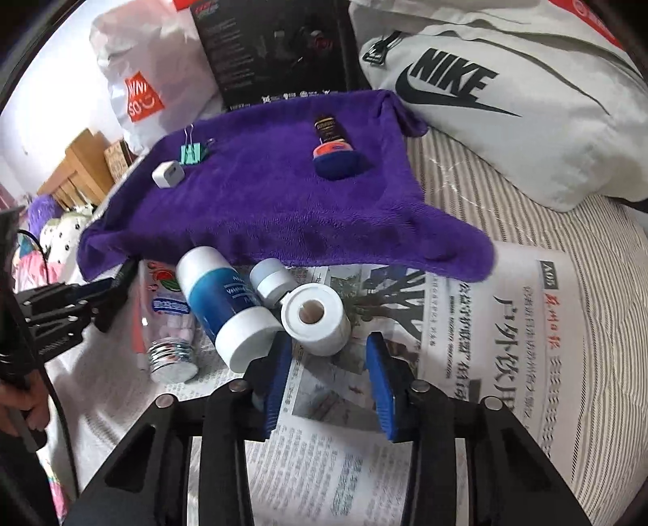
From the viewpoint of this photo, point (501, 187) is 7 inches away.
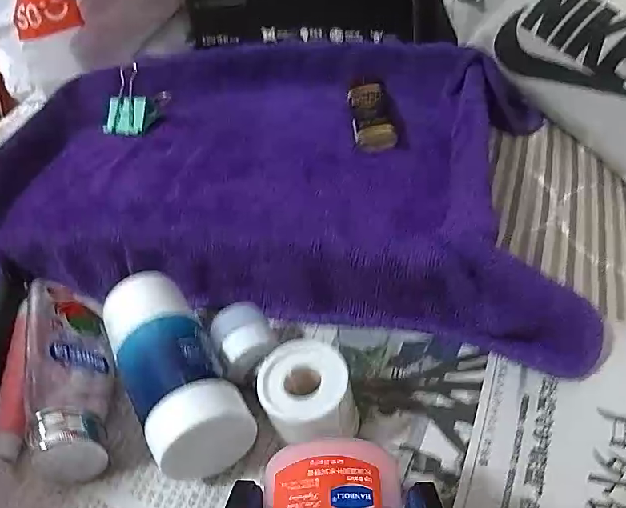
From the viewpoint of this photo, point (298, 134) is 12 inches away.
